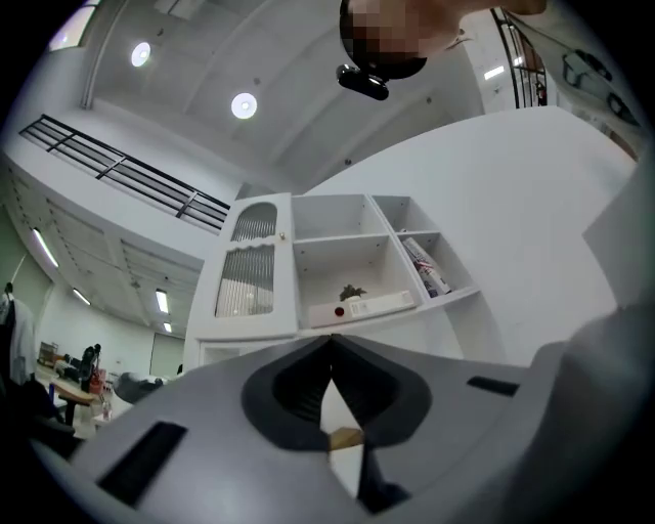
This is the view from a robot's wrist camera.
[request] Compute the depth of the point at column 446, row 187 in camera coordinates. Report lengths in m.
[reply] 0.872 m
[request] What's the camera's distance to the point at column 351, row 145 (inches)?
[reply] 148.2 in
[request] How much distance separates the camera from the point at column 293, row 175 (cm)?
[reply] 416.7 cm
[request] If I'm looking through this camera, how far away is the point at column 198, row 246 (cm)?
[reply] 155.9 cm
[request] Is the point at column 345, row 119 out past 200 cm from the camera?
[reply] yes
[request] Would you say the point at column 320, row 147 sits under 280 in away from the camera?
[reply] yes
